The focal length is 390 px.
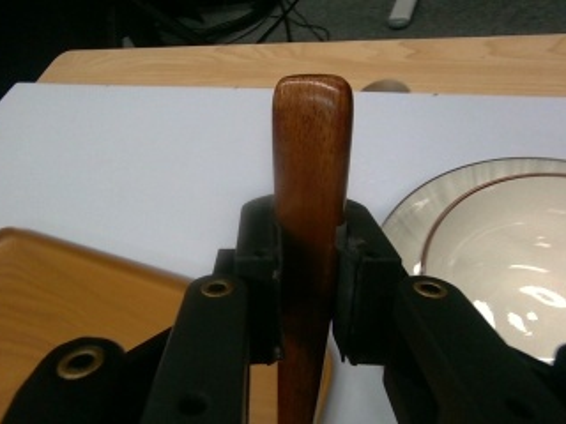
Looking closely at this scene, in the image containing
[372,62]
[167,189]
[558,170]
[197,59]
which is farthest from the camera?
[197,59]

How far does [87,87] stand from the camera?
1.646ft

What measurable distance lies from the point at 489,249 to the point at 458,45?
0.856 ft

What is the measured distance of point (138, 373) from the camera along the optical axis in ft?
0.208

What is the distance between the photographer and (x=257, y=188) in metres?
0.337

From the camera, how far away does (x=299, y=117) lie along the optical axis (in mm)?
78

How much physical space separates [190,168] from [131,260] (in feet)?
0.337

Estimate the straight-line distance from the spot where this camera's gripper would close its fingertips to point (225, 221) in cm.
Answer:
22.1

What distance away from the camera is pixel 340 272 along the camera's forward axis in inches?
3.41

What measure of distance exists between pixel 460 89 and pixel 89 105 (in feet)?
1.409

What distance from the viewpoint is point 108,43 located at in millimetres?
1451

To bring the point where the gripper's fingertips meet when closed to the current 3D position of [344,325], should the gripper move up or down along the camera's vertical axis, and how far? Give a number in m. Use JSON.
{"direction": "down", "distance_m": 0.018}

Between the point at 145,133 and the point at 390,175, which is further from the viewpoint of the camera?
the point at 145,133

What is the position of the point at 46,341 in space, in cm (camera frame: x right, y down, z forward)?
(-19.7, 10.9, 30.9)

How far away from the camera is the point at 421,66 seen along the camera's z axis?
39.0cm

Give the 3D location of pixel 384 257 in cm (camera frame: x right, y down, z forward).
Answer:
(2.0, 0.9, 7.7)

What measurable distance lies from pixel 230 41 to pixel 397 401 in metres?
1.677

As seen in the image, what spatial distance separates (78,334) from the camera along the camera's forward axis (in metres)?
0.304

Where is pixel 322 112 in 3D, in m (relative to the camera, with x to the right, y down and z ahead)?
(0.008, -0.020, 0.077)

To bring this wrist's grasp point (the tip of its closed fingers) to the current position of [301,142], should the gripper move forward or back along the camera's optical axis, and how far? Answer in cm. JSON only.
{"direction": "back", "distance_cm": 3.3}

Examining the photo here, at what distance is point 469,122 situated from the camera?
31.4 cm

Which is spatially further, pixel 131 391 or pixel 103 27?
pixel 103 27

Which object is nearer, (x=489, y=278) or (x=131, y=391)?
(x=131, y=391)

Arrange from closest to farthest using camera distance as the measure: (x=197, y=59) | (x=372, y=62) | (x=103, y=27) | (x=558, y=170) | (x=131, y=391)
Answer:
(x=131, y=391), (x=558, y=170), (x=372, y=62), (x=197, y=59), (x=103, y=27)

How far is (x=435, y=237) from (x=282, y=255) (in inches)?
5.62

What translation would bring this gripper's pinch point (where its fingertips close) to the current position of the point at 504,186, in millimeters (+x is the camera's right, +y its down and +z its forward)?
(111, -20, 90)

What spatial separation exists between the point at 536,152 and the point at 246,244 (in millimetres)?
285
